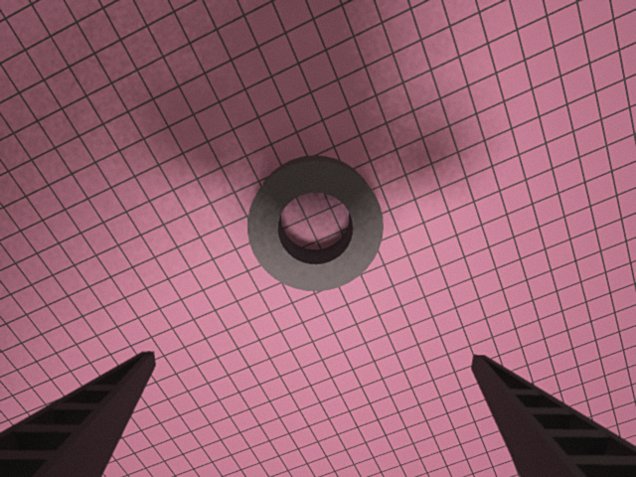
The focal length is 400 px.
Q1. How far from the camera would you say the point at x=351, y=465 is?
A1. 236 mm.

Q2. Distance of the point at x=597, y=229 from camera < 83 mm?
A2. No.

Q3. Of the point at x=263, y=159 and the point at x=568, y=318, which has the smaller depth?
A3. The point at x=263, y=159.

Q4. Compute the depth of the point at x=264, y=70 in camera coordinates.
A4. 166 mm.

Q5. Report the point-to-point distance between the point at x=126, y=265 and the point at x=568, y=318.
A5. 226 mm.

Q6. How far off is the point at x=512, y=312 from whoever took this picture?
A6. 205 mm.

Q7. how far away is the point at x=126, y=265 from the camera in this shot
A7. 193 mm.

Q8. Straight-line distance, the point at x=597, y=229 to the point at x=264, y=70?
A8. 172 mm.

